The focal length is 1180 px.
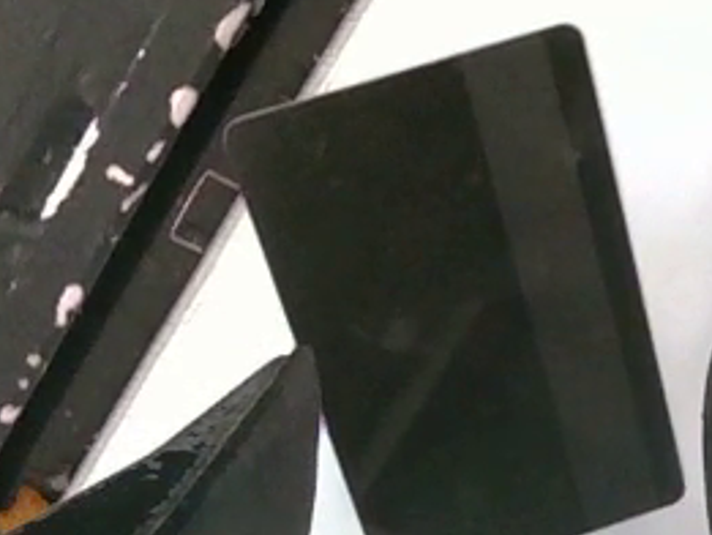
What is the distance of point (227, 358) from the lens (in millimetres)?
182

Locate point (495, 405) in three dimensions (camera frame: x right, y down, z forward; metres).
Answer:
(0.023, 0.022, 0.188)

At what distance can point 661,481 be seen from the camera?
0.196 meters

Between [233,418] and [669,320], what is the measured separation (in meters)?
0.090

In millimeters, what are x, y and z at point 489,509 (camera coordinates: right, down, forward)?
(23, 40, 194)

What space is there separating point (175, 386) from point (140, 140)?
3.9cm

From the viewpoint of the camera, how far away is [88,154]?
0.167 metres

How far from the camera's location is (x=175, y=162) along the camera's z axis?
0.171 metres

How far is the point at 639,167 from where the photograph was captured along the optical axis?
176mm

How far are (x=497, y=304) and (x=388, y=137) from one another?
0.104 ft

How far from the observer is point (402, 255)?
178mm

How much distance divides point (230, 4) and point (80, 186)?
3.3cm

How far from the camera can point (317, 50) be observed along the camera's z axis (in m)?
0.167

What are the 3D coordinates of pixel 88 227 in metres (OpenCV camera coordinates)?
(-0.037, -0.006, 0.171)

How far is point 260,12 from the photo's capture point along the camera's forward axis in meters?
0.165

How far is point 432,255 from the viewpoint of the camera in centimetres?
17.8

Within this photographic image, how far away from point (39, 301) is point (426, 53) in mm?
65

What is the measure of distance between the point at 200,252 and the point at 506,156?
4.7 cm

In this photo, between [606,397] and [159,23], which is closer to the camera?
[159,23]

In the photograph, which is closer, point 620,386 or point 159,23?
point 159,23

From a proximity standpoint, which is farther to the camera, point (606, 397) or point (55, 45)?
point (606, 397)
